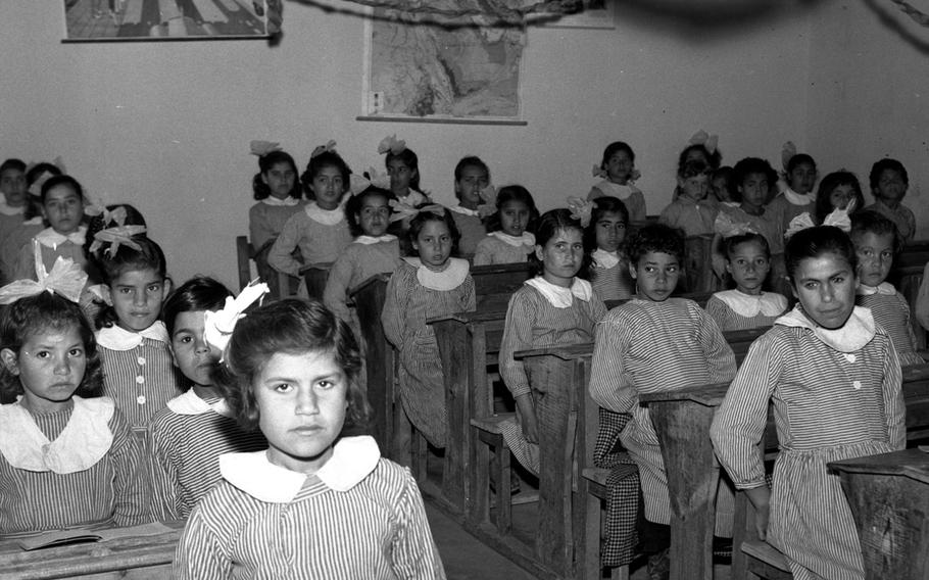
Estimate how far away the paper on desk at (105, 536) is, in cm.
206.8
